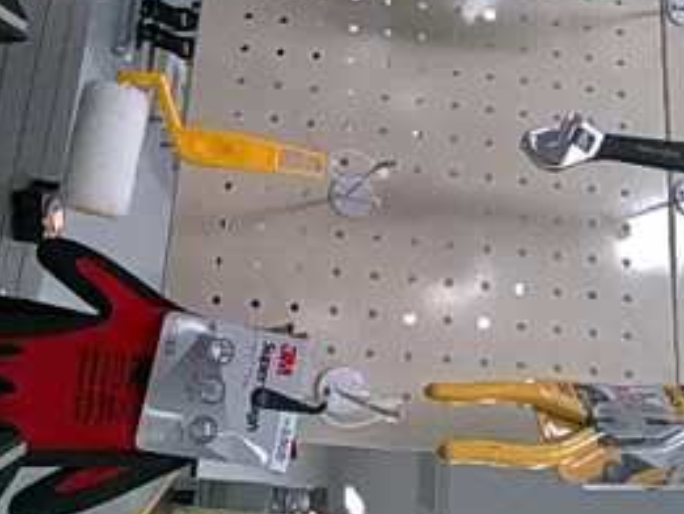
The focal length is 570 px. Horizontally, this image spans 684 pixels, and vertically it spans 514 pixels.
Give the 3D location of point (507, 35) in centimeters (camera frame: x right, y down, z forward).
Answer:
(13.8, -18.8, 48.2)

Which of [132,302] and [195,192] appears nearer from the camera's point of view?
[132,302]

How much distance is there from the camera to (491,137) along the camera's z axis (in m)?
0.465

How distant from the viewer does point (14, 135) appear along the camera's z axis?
711 millimetres

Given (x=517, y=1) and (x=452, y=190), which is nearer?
(x=452, y=190)

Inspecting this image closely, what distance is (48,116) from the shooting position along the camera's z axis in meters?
0.809

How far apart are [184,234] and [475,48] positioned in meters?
0.284

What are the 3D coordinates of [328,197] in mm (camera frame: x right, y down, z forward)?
(-11, -46, 435)

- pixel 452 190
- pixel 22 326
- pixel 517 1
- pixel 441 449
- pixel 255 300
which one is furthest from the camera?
pixel 517 1

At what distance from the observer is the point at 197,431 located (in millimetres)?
303

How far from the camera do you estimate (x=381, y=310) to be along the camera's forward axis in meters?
0.428

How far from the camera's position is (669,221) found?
479 millimetres

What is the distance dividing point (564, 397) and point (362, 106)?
0.256 meters

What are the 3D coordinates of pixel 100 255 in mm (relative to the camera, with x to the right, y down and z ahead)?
(-134, -1, 306)

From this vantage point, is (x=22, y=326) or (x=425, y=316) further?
(x=425, y=316)

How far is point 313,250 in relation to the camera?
42.7 centimetres

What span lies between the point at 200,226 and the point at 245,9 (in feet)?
0.608

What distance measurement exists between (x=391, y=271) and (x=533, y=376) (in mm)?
132

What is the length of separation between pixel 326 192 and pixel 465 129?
0.126 metres

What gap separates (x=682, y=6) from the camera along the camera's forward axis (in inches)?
20.13

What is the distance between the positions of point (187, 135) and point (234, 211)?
0.094 m

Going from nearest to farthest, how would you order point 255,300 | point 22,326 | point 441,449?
point 22,326 → point 441,449 → point 255,300

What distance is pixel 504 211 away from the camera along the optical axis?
45.6 centimetres
